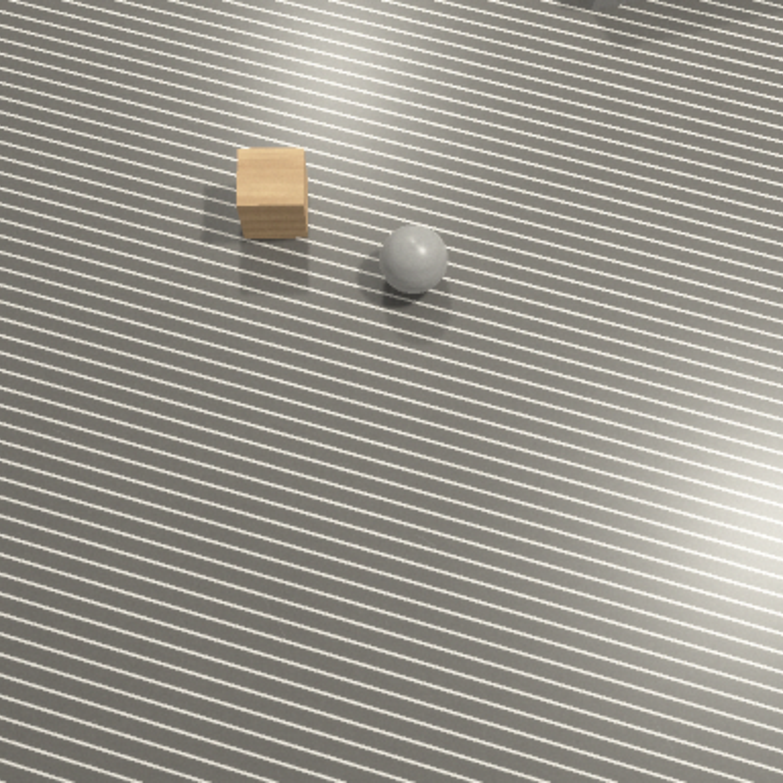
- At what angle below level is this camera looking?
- 71 degrees
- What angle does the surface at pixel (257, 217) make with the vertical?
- 0 degrees
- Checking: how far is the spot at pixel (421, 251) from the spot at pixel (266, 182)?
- 0.084 m
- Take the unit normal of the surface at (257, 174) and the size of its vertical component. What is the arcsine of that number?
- 90 degrees
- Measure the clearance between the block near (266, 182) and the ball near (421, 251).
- 0.040 m
